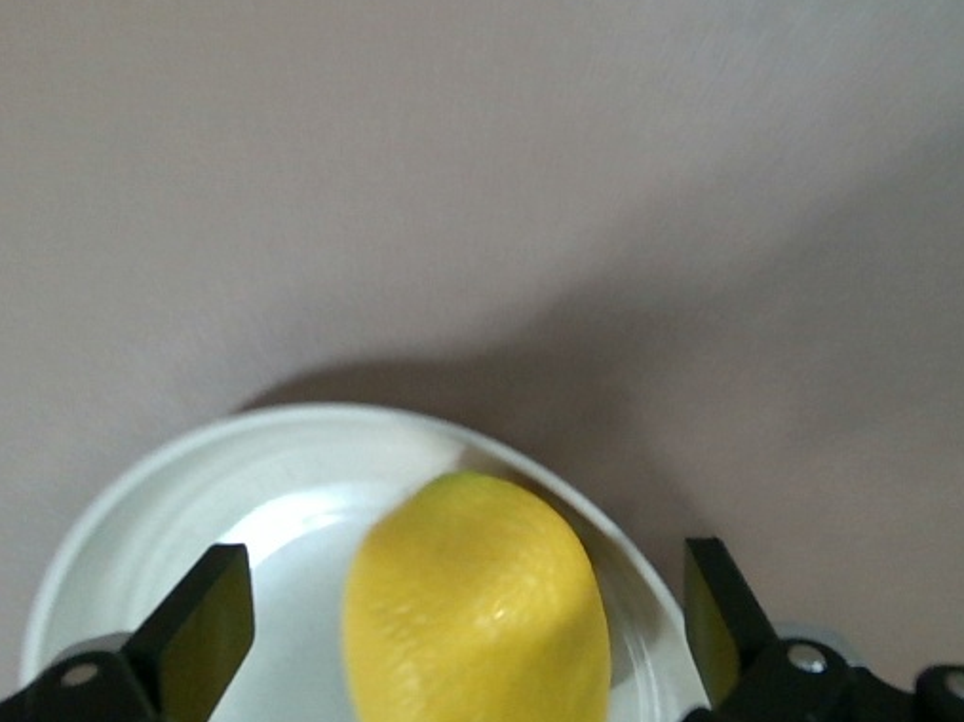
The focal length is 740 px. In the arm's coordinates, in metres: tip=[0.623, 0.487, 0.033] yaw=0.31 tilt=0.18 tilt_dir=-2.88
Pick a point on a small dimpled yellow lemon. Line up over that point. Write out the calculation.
Small dimpled yellow lemon: at (472, 605)
Where the gripper would land: (471, 549)
Error right in the image ≈ 0.004 m
Error up in the image ≈ -0.002 m
Image right, in the arm's axes = (cos(yaw), sin(yaw)) = (cos(0.31), sin(0.31)) = (0.952, 0.305)
Image up, in the arm's axes = (-sin(yaw), cos(yaw)) = (-0.305, 0.952)
Move = error right × image right + error up × image up = 0.004 × (0.952, 0.305) + (-0.002) × (-0.305, 0.952) = (0.004, -0.001) m
Goal = tip + move = (0.623, 0.487) + (0.004, -0.001) = (0.627, 0.486) m
Length of the move = √(0.004² + (-0.001)²) = 0.004 m
Already lined up (within 0.02 m)? 0.004 < 0.02, so yes
